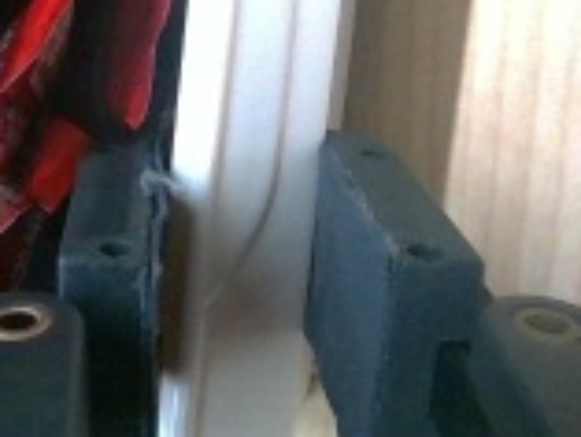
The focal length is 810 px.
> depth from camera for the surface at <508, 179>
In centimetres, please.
approx. 13 centimetres
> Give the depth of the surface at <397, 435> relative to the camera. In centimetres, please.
approx. 8 centimetres
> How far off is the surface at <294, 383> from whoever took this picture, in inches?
approx. 4 inches
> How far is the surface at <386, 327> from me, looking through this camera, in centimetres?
approx. 7 centimetres
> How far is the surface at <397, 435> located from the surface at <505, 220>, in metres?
approx. 0.07 metres
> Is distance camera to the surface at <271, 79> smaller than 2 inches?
no
